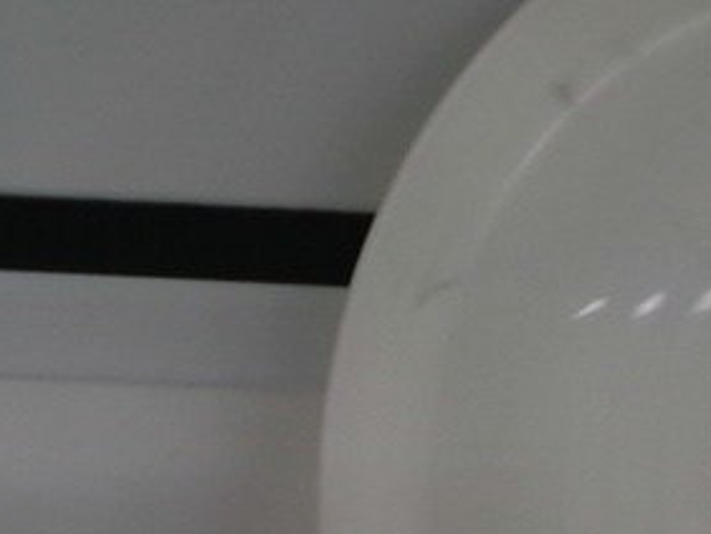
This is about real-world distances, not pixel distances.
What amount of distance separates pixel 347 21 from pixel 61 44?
0.05 meters

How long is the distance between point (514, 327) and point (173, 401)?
5.7 cm

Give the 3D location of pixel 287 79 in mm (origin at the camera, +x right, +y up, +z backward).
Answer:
(-12, 32, -193)

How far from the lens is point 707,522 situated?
0.597ft

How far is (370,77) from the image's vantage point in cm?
19.2

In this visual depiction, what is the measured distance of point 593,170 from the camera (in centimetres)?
18.6

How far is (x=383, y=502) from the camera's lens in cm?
18.5

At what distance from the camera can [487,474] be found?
185 mm

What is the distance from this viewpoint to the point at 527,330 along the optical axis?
0.608ft

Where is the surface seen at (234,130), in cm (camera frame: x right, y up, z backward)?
(-2.0, 2.3, -19.3)

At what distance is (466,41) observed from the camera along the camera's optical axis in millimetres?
191

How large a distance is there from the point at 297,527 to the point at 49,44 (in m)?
0.09

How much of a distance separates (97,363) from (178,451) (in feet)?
0.07

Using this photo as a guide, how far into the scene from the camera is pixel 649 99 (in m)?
0.19

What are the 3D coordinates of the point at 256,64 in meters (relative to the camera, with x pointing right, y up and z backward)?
(-0.017, 0.034, -0.193)

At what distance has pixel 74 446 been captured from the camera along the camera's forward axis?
0.19m
